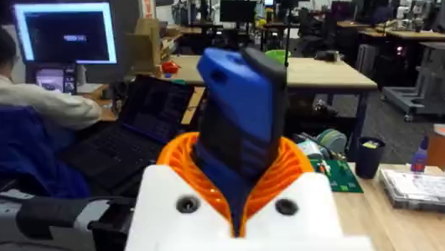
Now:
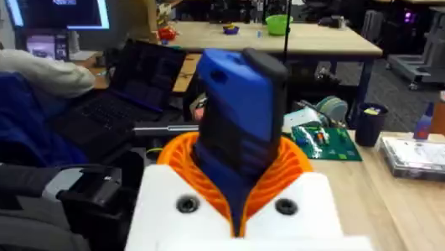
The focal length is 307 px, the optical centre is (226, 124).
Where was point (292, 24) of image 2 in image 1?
[289, 59]
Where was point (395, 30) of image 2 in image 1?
[388, 64]
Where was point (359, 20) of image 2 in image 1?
[353, 54]
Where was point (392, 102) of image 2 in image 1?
[389, 133]
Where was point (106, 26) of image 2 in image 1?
[114, 60]
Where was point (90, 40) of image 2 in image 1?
[95, 74]
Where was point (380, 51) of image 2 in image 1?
[375, 84]
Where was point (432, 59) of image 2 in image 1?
[425, 91]
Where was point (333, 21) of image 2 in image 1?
[328, 55]
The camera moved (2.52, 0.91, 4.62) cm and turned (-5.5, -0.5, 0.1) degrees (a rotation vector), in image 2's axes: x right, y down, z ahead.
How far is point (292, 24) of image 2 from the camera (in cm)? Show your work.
Same point in image 1: (289, 59)
Lens distortion: small
Corrected for the turn = (289, 59) rotated by (5.5, 0.5, -0.1) degrees = (293, 27)
Disparity in y = 27 - 24 = 3 px, too small to triangulate
Estimated depth ~ 290.4 cm
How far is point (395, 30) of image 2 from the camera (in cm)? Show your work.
Same point in image 1: (388, 64)
Lens distortion: small
Corrected for the turn = (388, 64) rotated by (5.5, 0.5, -0.1) degrees = (395, 32)
Disparity in y = 32 - 30 = 2 px, too small to triangulate
Estimated depth ~ 442.5 cm
